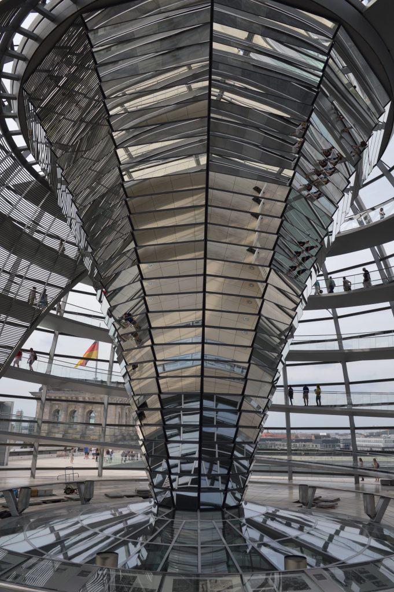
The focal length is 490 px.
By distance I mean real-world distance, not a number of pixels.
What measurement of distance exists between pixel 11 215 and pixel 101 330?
10.5m

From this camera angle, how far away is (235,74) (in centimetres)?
1195

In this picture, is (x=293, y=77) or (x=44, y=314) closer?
(x=293, y=77)

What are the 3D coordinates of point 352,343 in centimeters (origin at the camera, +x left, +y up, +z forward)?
(-968, -298, 3028)

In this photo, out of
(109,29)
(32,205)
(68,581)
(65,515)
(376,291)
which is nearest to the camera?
(68,581)

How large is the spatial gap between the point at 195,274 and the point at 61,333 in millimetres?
21788

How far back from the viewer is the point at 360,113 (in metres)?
14.2

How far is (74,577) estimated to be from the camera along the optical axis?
629 cm

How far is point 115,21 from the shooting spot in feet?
38.2

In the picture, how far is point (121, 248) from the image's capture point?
1506 centimetres

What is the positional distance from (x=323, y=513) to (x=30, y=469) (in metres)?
20.2

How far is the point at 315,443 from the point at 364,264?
12.3 metres

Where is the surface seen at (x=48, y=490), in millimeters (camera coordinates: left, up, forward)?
(6486, -8492, 21156)

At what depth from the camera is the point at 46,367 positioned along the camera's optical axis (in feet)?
90.7

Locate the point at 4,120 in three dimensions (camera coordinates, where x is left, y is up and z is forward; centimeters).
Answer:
(632, 576, 1591)

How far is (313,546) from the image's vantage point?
37.3 ft

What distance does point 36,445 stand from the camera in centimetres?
2972

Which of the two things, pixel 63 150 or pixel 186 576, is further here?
pixel 63 150

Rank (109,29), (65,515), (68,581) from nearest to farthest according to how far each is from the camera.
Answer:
(68,581)
(109,29)
(65,515)

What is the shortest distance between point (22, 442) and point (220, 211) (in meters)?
23.1

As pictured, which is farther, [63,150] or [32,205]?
[32,205]

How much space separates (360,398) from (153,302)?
18.0 meters

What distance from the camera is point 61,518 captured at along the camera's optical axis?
14320 millimetres
